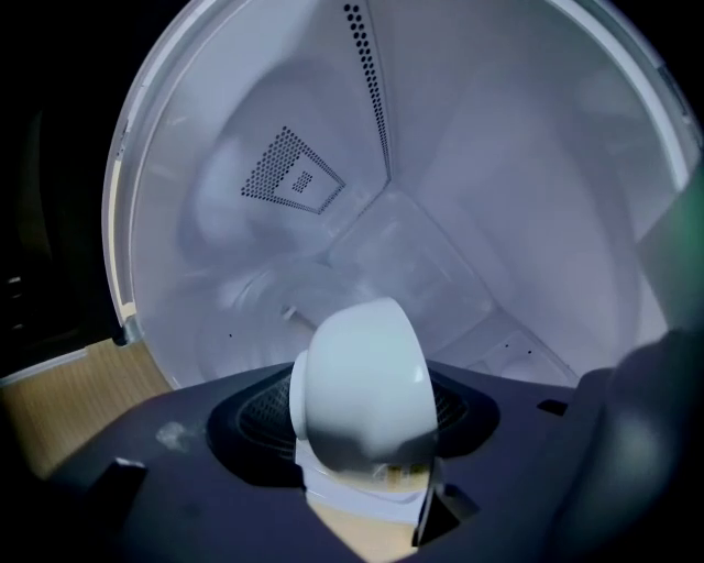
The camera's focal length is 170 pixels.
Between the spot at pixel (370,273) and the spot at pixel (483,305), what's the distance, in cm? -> 19 cm.
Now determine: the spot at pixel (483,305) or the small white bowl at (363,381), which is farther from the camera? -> The spot at pixel (483,305).
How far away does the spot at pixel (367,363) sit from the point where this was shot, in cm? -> 6 cm.
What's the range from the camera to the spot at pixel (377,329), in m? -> 0.07 m.
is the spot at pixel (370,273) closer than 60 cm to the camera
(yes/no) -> Yes.
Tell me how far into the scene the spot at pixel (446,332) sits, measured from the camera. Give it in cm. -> 26 cm.
